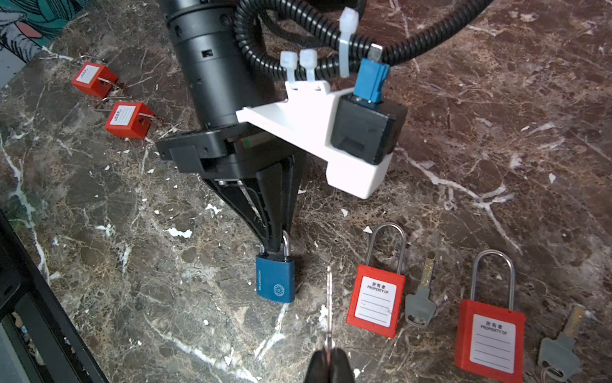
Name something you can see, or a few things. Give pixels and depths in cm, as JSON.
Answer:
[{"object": "key", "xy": [329, 304], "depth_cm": 20.1}, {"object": "blue padlock", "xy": [275, 282], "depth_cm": 22.2}, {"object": "table", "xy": [520, 136], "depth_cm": 23.2}]

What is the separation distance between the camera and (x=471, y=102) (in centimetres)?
25.7

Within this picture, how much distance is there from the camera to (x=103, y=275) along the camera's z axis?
30.0 cm

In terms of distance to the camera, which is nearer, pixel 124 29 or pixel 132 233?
pixel 132 233

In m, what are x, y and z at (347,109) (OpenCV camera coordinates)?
(0.022, -0.038, 0.135)

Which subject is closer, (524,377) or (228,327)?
(524,377)

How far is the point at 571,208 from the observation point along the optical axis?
0.20 m

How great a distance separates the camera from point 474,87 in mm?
262

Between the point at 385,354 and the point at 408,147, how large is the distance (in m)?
0.18

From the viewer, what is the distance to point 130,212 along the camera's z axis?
1.059 ft

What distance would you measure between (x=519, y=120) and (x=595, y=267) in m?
0.13

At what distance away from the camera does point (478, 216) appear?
21.6cm

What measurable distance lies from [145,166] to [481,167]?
1.237 feet

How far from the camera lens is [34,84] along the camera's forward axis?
0.48 meters

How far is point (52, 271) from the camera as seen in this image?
12.65 inches

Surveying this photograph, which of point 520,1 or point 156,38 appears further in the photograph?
point 156,38

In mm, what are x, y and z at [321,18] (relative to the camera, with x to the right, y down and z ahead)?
(8, -80, 137)

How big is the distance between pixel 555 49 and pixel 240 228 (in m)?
0.36
